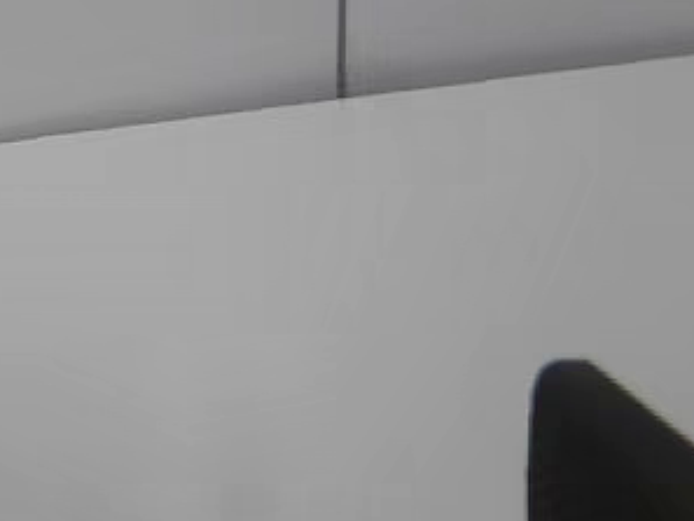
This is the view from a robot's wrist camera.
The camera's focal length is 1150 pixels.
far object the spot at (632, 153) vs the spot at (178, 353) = The spot at (632, 153).
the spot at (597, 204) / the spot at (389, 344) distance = 10.6 cm.
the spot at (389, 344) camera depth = 38.2 cm.
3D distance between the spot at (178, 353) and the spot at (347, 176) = 11.1 cm.
